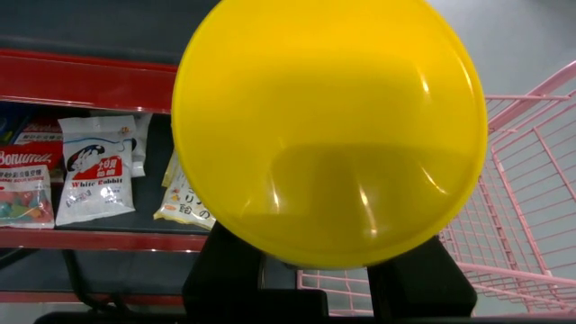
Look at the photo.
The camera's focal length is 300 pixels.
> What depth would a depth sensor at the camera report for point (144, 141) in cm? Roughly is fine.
66
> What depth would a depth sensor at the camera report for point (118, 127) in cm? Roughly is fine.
62
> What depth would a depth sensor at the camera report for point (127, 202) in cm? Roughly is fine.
58
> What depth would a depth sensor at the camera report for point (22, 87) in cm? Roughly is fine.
22
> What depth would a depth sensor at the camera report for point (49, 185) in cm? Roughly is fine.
56
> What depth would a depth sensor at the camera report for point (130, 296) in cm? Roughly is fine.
89
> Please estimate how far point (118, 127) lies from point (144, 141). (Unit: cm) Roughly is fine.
6
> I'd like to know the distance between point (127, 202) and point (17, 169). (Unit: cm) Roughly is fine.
21
